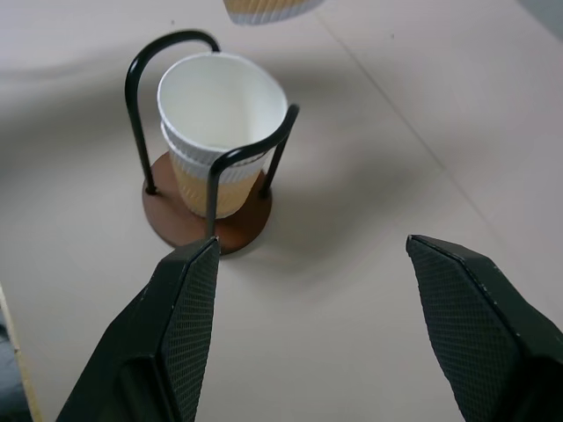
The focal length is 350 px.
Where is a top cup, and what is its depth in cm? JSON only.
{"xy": [222, 103], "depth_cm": 22.8}
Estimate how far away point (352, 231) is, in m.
0.31
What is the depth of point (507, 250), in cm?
33.9
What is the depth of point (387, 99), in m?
0.40
